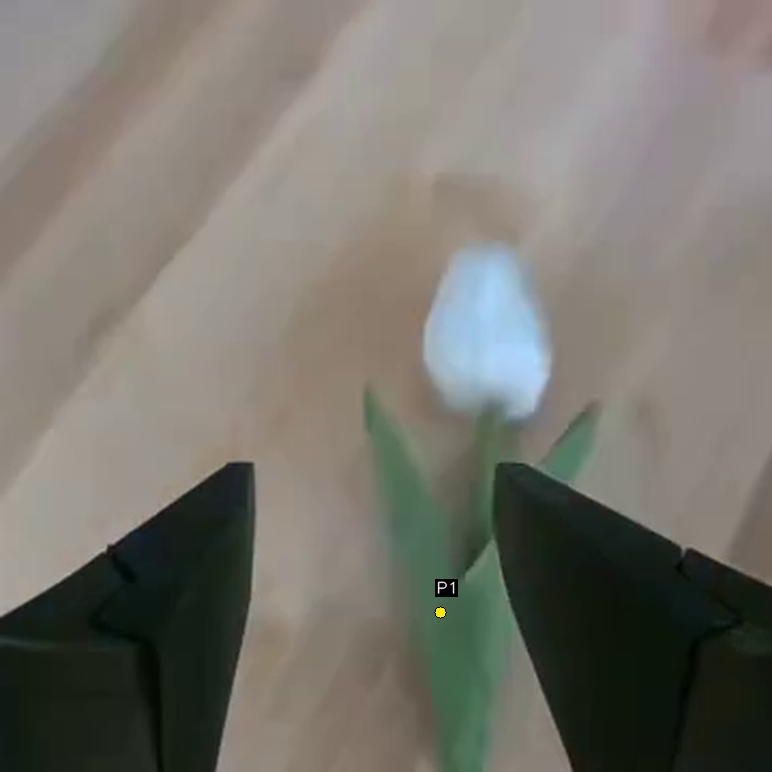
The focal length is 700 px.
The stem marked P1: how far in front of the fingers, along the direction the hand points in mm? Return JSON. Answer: {"estimate_mm": 55}
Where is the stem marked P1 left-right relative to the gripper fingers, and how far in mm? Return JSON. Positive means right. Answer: {"right_mm": 20}
